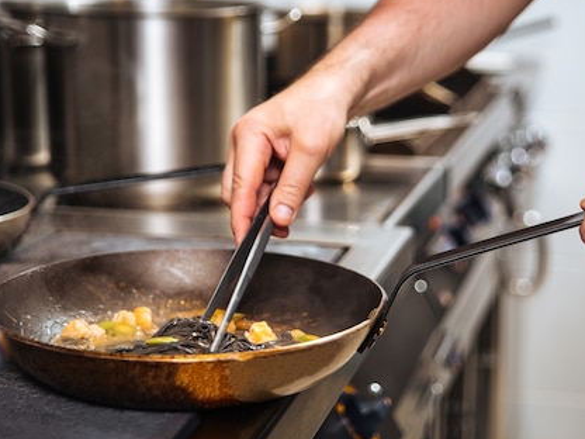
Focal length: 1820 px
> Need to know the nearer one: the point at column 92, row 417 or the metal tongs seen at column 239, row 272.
Pretty sure it's the point at column 92, row 417.
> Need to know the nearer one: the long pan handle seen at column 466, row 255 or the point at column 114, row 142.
Pretty sure it's the long pan handle seen at column 466, row 255.
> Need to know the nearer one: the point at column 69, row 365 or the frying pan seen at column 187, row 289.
Pretty sure it's the point at column 69, row 365.
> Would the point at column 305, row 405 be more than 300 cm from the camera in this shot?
nope
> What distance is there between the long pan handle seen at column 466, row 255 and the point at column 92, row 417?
Roughly 29.6 cm in a straight line.
